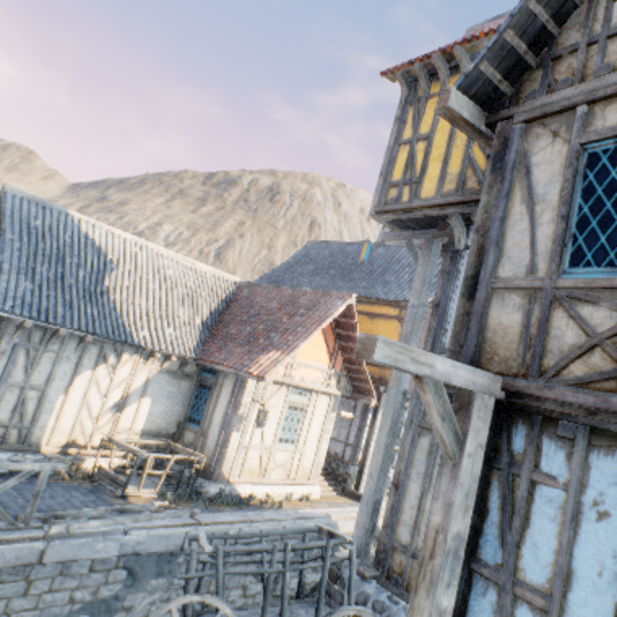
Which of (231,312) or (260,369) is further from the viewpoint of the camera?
(231,312)

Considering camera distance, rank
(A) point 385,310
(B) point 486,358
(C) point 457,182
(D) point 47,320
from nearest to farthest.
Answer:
(B) point 486,358
(C) point 457,182
(D) point 47,320
(A) point 385,310

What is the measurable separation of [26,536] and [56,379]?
16.4 ft

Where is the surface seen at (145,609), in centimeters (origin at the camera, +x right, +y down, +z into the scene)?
(-310, 593, 1139)

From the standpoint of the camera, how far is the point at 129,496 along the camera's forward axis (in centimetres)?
1311

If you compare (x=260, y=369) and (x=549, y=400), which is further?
(x=260, y=369)

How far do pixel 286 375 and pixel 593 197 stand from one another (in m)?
12.2

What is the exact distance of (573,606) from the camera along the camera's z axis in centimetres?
375

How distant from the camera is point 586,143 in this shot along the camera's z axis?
447 cm

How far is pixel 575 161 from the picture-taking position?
178 inches

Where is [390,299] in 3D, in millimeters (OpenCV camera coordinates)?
(3051, -366, 18564)

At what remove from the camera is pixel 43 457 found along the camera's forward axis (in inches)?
542

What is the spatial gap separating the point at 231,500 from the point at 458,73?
11746mm

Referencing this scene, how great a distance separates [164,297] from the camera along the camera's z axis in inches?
657

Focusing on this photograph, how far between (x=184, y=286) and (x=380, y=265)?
7969 mm

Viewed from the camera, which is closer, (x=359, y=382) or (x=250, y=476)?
(x=250, y=476)

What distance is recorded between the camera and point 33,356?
44.6 feet

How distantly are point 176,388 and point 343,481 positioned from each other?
22.5 ft

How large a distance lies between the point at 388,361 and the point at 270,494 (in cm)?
1302

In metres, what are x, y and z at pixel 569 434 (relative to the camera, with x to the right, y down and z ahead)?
(2.16, 1.03, 4.07)

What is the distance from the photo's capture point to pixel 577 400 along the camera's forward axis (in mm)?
3884

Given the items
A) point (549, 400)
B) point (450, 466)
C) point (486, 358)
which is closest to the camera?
point (549, 400)

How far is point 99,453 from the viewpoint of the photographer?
1401 centimetres
